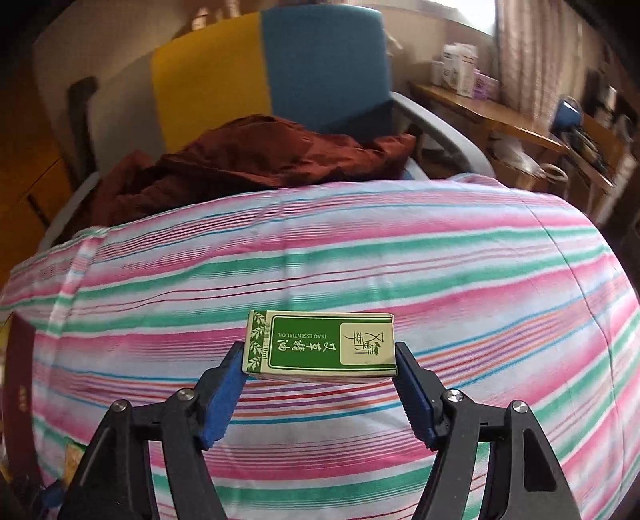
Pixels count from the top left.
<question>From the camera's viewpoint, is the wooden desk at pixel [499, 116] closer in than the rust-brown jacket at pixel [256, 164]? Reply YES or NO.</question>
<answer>NO</answer>
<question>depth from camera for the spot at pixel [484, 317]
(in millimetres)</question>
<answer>approx. 161 millimetres</answer>
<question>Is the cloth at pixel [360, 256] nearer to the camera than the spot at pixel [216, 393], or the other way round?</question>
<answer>the spot at pixel [216, 393]</answer>
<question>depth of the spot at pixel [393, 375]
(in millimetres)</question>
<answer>approx. 100 millimetres</answer>
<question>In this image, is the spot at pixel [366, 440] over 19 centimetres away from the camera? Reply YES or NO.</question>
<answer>NO</answer>
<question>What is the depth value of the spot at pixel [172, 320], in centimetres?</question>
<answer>approx. 18 centimetres</answer>
